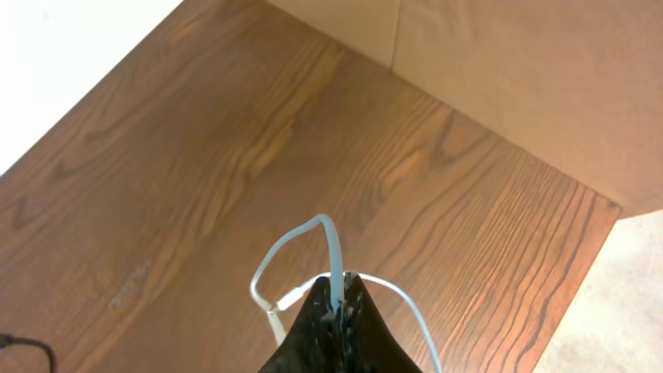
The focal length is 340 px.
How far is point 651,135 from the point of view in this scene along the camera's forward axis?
0.347 meters

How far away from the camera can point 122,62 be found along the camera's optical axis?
601 millimetres

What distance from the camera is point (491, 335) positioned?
0.432 meters

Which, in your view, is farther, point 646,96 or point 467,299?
point 467,299

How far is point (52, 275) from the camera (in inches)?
19.44

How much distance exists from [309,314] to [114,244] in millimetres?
540

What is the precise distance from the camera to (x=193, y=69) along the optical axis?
58.7 cm

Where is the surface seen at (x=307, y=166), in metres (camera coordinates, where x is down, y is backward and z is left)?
(-0.029, -0.518, 0.033)

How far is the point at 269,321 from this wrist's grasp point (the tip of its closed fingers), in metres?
0.397

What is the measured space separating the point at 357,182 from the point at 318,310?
1.432ft

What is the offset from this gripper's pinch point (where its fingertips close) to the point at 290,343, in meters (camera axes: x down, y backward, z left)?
(-0.007, 0.036, 0.007)

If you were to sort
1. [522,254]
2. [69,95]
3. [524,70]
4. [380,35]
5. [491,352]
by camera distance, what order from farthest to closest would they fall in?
[69,95], [380,35], [522,254], [491,352], [524,70]

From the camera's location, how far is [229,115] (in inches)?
21.81

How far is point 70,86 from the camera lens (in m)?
0.561

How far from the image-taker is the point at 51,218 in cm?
52.1

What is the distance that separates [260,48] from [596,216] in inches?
23.02

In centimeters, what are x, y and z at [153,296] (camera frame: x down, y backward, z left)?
(15.9, -47.5, 24.8)

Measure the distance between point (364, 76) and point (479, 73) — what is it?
0.620ft

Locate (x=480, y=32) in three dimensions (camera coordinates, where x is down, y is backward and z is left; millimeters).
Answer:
(-173, -379, -172)

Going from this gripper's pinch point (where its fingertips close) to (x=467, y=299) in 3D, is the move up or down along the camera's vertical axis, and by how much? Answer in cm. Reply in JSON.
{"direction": "down", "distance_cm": 11.9}

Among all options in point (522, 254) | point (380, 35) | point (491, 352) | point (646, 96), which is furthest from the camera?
point (380, 35)

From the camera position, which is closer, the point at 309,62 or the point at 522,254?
the point at 522,254

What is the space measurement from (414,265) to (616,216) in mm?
291

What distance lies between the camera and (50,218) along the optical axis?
1.710 feet

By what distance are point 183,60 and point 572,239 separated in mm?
677

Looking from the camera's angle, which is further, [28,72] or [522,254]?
[28,72]

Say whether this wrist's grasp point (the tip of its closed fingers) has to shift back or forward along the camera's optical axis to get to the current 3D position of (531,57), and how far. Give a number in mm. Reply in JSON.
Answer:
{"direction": "forward", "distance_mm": 267}
